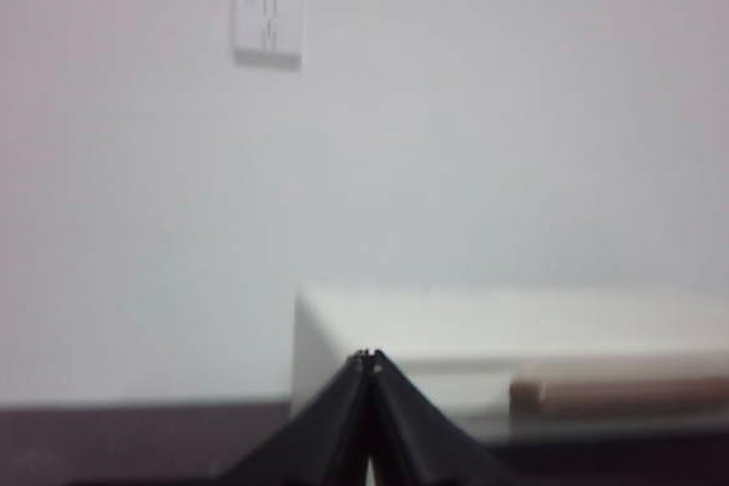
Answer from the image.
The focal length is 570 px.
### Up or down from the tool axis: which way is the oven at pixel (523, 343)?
down

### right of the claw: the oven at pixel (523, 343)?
yes

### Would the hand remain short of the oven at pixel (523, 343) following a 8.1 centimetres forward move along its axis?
yes

